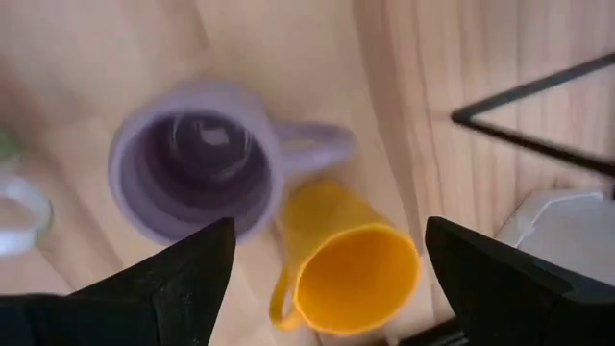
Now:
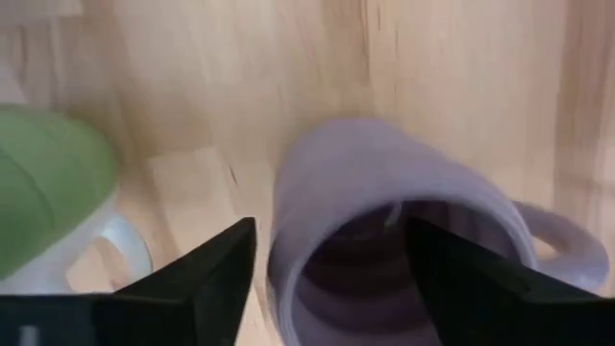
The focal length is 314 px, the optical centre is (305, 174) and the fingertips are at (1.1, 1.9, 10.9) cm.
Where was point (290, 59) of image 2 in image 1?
[143, 42]
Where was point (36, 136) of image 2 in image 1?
out of view
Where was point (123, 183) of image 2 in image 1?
[24, 158]
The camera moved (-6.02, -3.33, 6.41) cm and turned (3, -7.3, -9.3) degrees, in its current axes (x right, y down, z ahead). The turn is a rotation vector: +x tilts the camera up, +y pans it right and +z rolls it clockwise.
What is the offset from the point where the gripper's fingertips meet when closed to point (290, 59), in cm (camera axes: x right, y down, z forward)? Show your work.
Same point in image 1: (143, 42)
Lens distortion: small
Without the rotation = (143, 42) rotated by (-3, 7.3, 9.3) degrees = (213, 47)
Disparity in x = 213 - 290 = -77 px
Pixels from centre = 213 - 305 = -92 px
Depth = (focal length * move right - pixels from centre * move ahead) / disparity = (314 * (-6.02) - (-92) * 6.41) / (-77) = (-1890.28 - (-589.72)) / (-77) = -1300.56 / (-77) = 16.9 cm
Right of the camera = (x - centre x) * depth / focal length = (290 - 305) * 16.9 / 314 = -0.8 cm
Down from the camera = (y - centre y) * depth / focal length = (59 - 174) * 16.9 / 314 = -6.2 cm
From the fingertips = (right, down, depth) - fingertips = (-0.8, -6.2, 16.9) - (1.1, 1.9, 10.9) = (-1.9, -8.1, 6.0) cm
Between the fingers? no
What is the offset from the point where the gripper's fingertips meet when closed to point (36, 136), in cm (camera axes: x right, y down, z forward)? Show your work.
Same point in image 1: out of view, so can't triangulate
Depth by eye ≈ 11.7 cm
Right of the camera = (x - centre x) * depth / focal length = (36 - 305) * 11.7 / 314 = -10.0 cm
Down from the camera = (y - centre y) * depth / focal length = (136 - 174) * 11.7 / 314 = -1.4 cm
From the fingertips = (right, down, depth) - fingertips = (-10.0, -1.4, 11.7) - (1.1, 1.9, 10.9) = (-11.1, -3.3, 0.8) cm
Between the fingers? no
